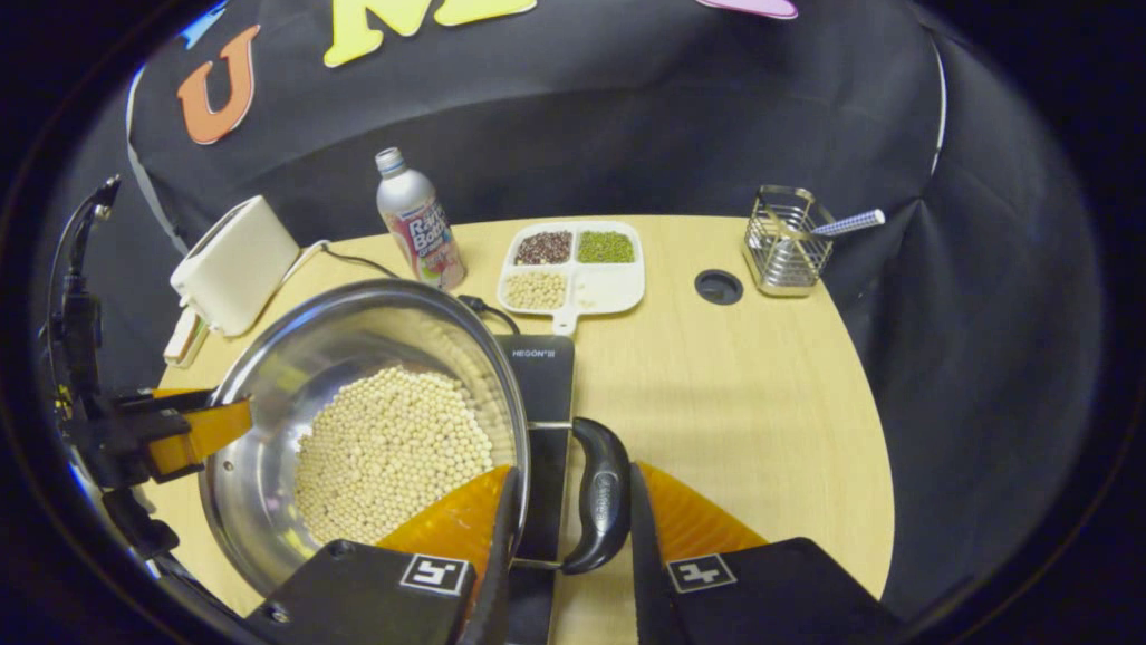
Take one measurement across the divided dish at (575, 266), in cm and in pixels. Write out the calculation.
True size ≈ 16.1 cm
Edge pixels: (500, 277), (645, 277)
Size in pixels = 645 - 500 = 145 px
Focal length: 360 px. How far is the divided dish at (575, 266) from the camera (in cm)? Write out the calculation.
Depth = focal length × true size / size in pixels = 360 × 16.1 / 145 = 40.0 cm
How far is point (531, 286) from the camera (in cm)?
38.5
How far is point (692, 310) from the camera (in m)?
0.339
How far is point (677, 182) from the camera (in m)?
0.516
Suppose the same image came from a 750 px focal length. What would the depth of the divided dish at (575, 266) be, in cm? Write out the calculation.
Depth = focal length × true size / size in pixels = 750 × 16.1 / 145 = 83.3 cm
